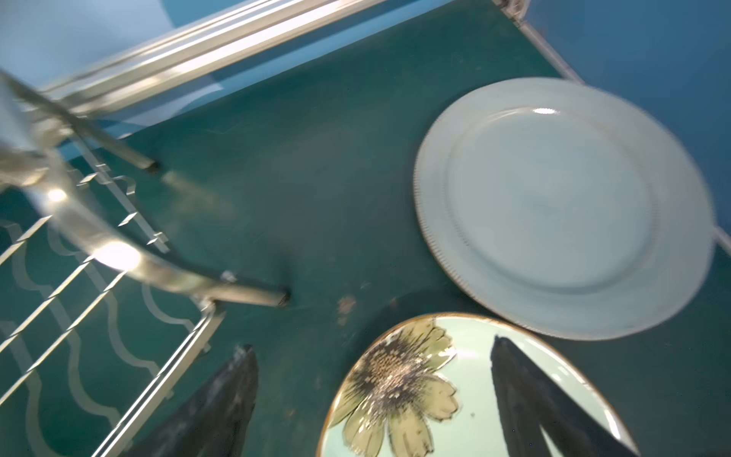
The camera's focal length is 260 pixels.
Where is the plain pale plate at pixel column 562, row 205 left-right relative to the gripper fingers, and how far in centimeters? Just the number. Positive means right. Answer: +17.2
How far ahead, along the approach direction, is the plain pale plate from the gripper fingers in centimeters? Just the number. Answer: 14.5
